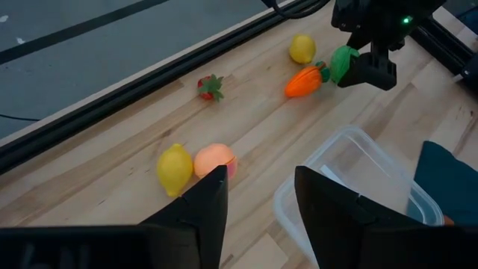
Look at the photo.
**Reading the picture like a line of English text, which of the small red strawberry seen at column 210, row 83 or the yellow lemon seen at column 301, row 49 would you reach last?**
The yellow lemon.

**If you stuck a marker halfway between the yellow lemon seen at column 301, row 49 and the small red strawberry seen at column 210, row 83, which side of the marker would the yellow lemon seen at column 301, row 49 be on, right or left?**
Right.

